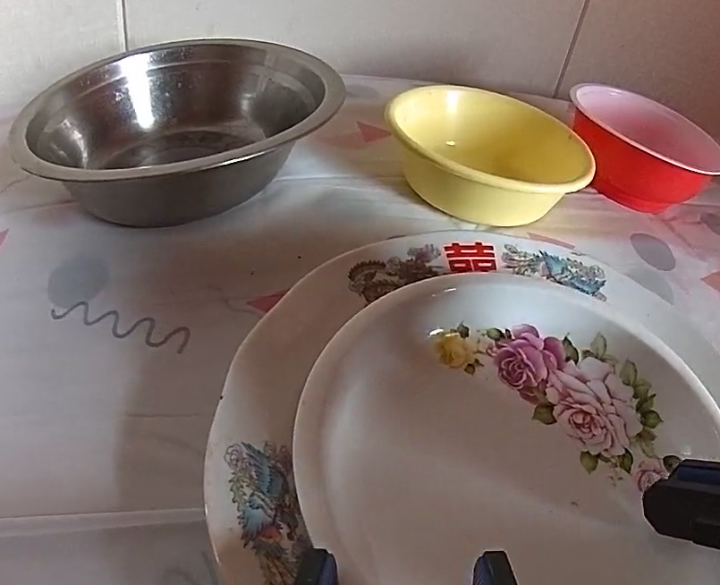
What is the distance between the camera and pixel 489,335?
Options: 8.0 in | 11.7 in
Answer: 8.0 in
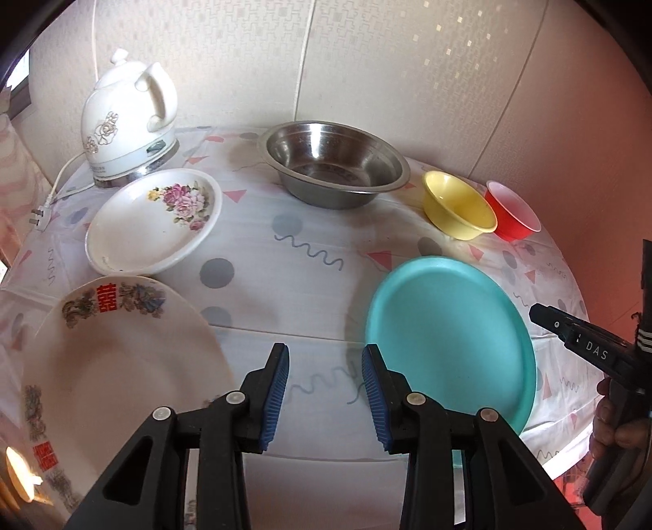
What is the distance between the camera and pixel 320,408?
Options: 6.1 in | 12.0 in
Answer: 6.1 in
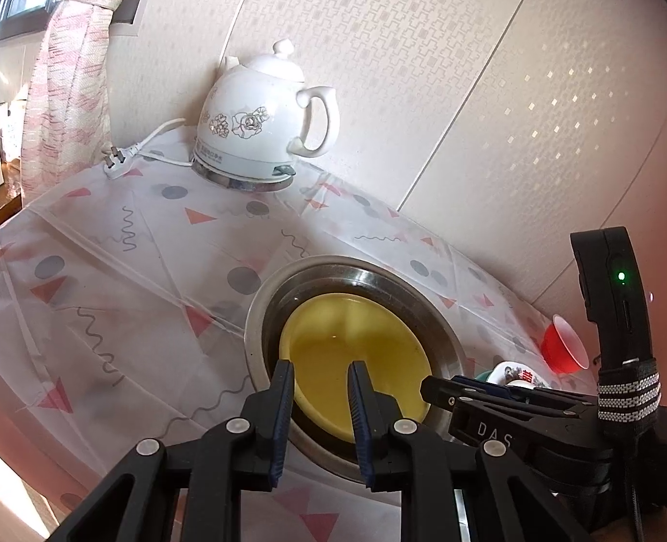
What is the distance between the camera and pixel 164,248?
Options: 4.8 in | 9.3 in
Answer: 9.3 in
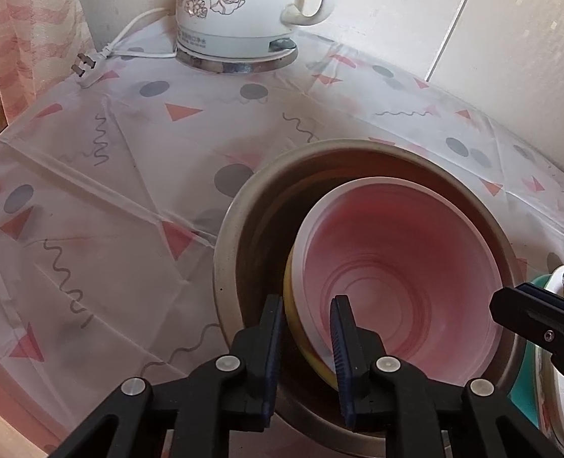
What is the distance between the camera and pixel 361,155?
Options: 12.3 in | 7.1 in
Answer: 7.1 in
